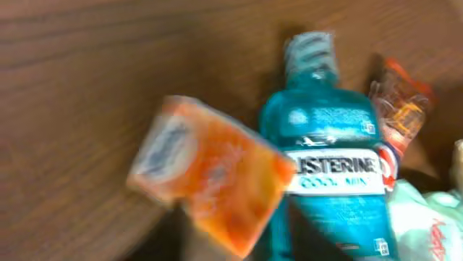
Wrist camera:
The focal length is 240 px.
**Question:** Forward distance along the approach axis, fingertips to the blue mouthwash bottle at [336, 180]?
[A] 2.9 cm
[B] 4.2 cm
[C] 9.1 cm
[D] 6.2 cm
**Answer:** A

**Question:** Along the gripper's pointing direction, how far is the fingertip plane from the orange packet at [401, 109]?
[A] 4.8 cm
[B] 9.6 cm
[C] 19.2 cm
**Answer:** B

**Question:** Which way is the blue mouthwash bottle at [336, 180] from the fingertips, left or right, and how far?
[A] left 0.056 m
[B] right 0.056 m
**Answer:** B

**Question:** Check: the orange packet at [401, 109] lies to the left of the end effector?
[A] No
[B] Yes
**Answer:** A

